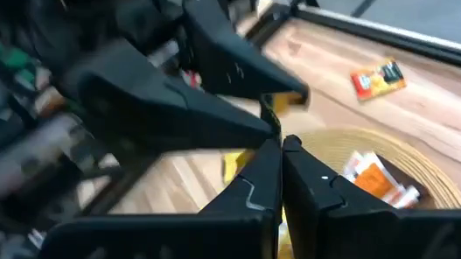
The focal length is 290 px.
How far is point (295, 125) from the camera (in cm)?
52.1
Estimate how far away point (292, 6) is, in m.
0.691
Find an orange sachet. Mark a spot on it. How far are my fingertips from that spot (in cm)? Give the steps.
Where the fingertips would meet: pixel (284, 154), depth ≈ 10.9 cm
Orange sachet: pixel (379, 78), depth ≈ 47.9 cm
Ahead = object depth − fingertip depth = 47.9 − 10.9 = 37.0 cm
Right of the fingertips ≈ 19.5 cm
Down from the fingertips ≈ -6.4 cm
Straight-line distance = √(ahead² + right² + down²) = √(37.0² + 19.5² + (-6.4)²) = 42.3 cm
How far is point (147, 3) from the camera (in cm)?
15.5
